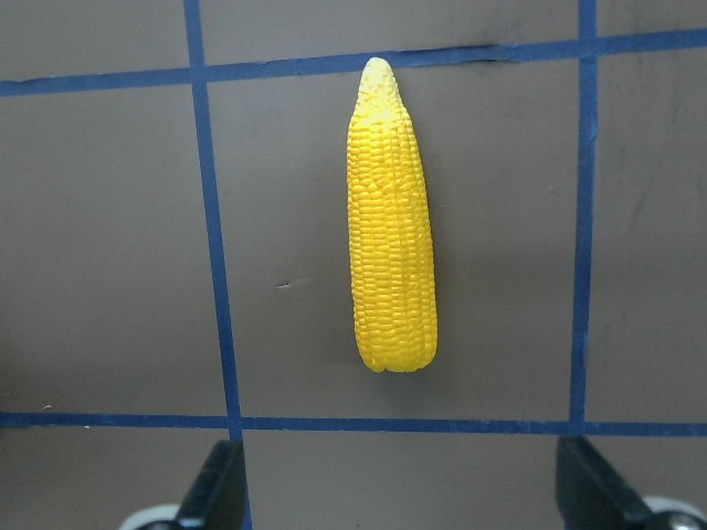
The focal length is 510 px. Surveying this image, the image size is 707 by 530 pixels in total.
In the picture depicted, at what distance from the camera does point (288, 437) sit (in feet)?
1.214

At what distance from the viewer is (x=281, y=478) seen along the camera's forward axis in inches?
14.87

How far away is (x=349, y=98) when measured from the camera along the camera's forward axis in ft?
1.044

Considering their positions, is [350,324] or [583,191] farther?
[350,324]

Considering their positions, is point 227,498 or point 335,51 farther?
point 335,51

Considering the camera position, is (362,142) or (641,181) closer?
(362,142)

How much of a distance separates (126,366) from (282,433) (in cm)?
12.4

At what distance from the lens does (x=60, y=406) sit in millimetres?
388

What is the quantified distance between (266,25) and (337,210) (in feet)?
0.398

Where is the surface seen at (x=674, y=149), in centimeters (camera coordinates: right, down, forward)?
(18.7, -6.8, 30.1)

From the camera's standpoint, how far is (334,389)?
35.8cm

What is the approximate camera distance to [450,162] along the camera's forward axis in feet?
1.046

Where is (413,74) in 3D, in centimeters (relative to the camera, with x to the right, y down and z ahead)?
(3.4, -11.5, 31.1)

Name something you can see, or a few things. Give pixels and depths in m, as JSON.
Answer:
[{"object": "corn", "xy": [391, 243], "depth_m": 0.287}]

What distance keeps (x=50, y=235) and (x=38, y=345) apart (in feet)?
0.280

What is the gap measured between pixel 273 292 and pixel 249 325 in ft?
0.100

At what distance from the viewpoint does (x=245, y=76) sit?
0.322m

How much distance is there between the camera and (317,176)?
330 millimetres
